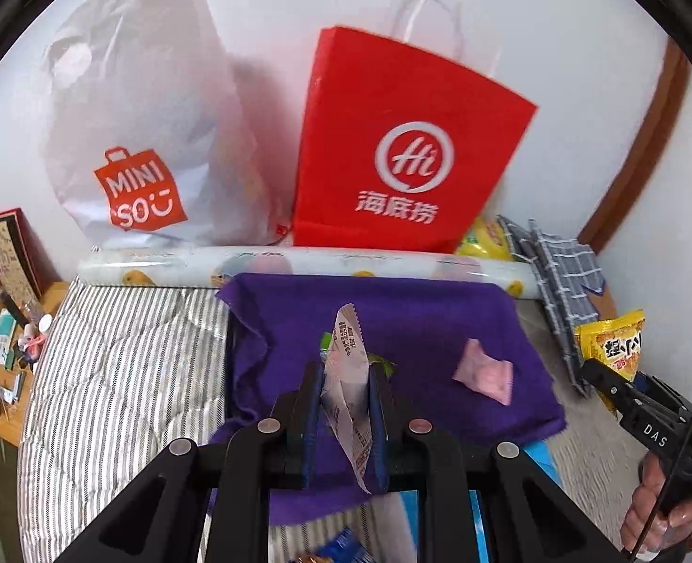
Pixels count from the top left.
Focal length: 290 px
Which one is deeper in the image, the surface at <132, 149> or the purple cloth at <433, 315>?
purple cloth at <433, 315>
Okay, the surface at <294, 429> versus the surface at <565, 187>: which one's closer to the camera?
surface at <294, 429>
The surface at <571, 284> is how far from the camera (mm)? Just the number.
413
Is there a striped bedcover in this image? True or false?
True.
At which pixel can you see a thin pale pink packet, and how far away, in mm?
<346, 386>, 107 mm
